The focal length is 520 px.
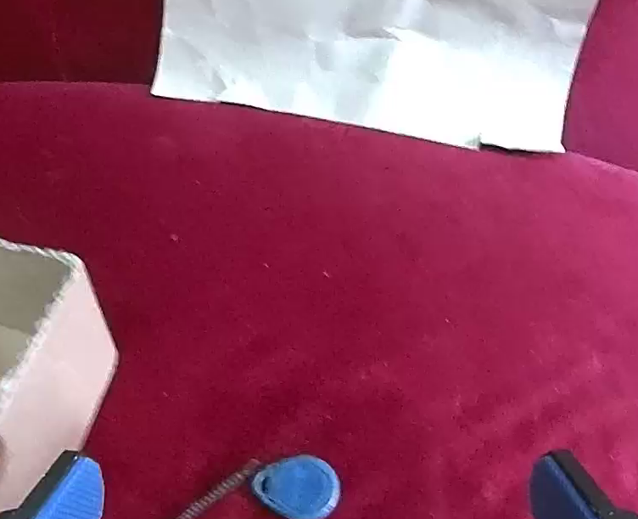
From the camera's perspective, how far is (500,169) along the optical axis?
0.33 m

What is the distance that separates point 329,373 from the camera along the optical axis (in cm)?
22.6

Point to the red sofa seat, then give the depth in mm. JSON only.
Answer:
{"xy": [500, 361], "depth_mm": 233}

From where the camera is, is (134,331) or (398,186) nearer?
(134,331)

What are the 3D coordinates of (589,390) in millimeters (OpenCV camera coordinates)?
(131, 61, 224)

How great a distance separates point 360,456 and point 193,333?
9.4 centimetres

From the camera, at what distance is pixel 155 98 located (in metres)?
0.37

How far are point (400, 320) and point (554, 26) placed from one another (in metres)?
0.25

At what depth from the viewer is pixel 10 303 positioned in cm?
20.6

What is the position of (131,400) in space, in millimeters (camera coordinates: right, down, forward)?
(-82, 60, 210)

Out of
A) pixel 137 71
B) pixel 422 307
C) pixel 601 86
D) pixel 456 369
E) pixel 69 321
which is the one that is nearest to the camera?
pixel 69 321

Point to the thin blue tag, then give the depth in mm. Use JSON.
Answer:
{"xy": [298, 488], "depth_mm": 187}

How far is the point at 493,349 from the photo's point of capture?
23.8 cm

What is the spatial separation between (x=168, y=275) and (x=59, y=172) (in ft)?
0.42

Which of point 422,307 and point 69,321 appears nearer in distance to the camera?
point 69,321

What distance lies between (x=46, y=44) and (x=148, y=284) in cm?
30.2

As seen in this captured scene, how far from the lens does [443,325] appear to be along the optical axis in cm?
24.5

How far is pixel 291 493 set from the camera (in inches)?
7.32

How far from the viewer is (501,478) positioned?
195 mm
